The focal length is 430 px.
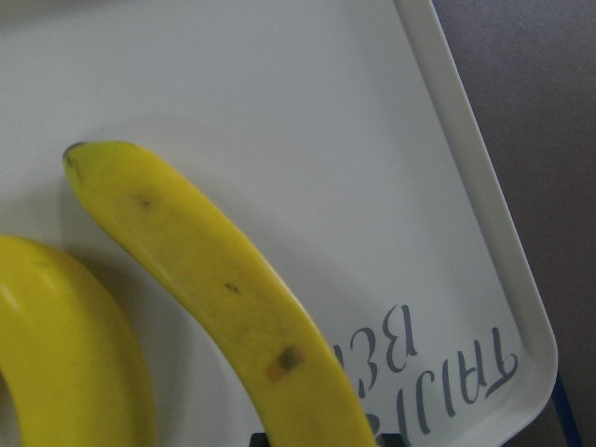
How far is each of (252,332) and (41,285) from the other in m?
0.068

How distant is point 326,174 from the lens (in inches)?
7.76

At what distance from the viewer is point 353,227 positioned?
20.1 cm

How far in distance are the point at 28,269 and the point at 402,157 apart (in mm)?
161

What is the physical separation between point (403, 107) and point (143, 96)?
0.390ft

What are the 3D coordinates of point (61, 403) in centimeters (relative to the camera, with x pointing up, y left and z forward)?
(-5.3, 7.1, 12.9)

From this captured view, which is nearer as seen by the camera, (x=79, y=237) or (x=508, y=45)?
(x=79, y=237)

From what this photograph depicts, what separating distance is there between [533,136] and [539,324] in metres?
0.102

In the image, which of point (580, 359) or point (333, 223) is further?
point (580, 359)

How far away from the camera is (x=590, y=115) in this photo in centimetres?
25.3

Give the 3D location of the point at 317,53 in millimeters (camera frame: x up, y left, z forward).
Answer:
(78, -8, 196)

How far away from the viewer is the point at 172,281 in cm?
13.1

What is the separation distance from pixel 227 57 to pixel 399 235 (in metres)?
0.112

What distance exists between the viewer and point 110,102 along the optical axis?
169 mm

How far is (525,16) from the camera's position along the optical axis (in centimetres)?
23.8

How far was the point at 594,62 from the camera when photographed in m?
0.255

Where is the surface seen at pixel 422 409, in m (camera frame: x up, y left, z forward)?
(-0.090, -0.061, 0.212)

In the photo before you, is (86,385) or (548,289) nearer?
(86,385)

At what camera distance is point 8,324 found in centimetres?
13.0

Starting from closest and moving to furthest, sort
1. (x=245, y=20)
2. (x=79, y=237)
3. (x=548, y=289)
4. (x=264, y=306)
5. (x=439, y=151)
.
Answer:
(x=264, y=306) < (x=79, y=237) < (x=245, y=20) < (x=439, y=151) < (x=548, y=289)

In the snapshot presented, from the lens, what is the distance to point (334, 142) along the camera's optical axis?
19.8 centimetres

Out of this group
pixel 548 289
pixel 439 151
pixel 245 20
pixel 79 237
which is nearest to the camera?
pixel 79 237

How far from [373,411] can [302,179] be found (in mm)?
114
